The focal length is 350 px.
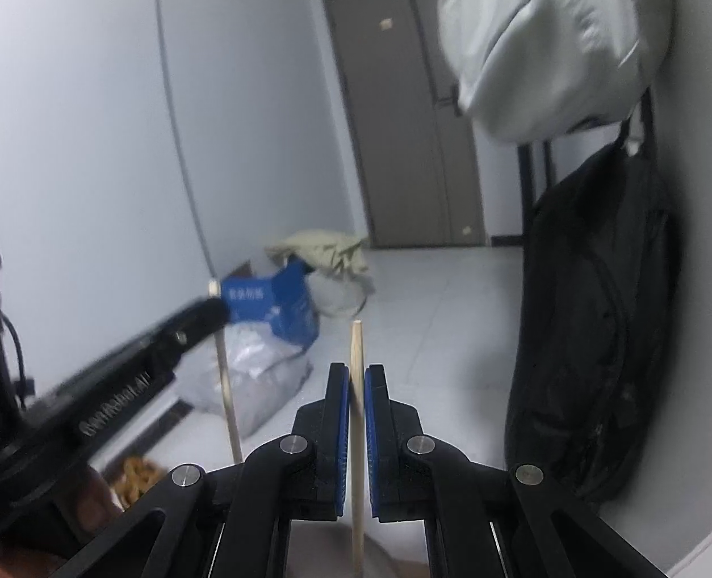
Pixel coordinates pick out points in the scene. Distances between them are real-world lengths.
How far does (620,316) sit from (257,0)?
218.5cm

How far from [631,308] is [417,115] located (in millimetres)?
2216

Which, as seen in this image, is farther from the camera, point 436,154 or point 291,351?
point 436,154

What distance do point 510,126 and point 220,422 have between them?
1.206 metres

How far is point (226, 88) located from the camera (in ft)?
4.380

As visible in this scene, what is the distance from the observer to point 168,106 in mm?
1063

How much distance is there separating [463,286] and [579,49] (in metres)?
1.696

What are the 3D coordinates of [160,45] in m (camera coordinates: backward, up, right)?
(-0.959, 0.948, -0.768)

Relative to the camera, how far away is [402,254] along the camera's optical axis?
7.812 feet

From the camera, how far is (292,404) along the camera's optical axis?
1154 millimetres

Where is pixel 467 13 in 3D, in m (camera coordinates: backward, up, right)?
(-0.227, 0.244, 0.098)

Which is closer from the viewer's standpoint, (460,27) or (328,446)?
(328,446)

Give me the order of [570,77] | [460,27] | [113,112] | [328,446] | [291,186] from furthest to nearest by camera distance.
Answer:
[291,186] → [113,112] → [460,27] → [570,77] → [328,446]

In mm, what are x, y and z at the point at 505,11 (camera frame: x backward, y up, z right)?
(-145, 165, 89)

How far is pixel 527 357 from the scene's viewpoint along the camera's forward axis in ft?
1.213

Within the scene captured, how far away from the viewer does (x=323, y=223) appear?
216.0 cm

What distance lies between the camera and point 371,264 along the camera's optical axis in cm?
232.2

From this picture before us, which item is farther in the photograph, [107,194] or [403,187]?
[403,187]

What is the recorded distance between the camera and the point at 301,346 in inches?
51.37

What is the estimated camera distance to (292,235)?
1.852m

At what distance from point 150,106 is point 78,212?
1.589 ft

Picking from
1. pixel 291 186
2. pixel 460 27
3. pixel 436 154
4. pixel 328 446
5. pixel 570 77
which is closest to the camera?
pixel 328 446

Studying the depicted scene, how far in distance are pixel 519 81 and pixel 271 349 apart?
46.35 inches
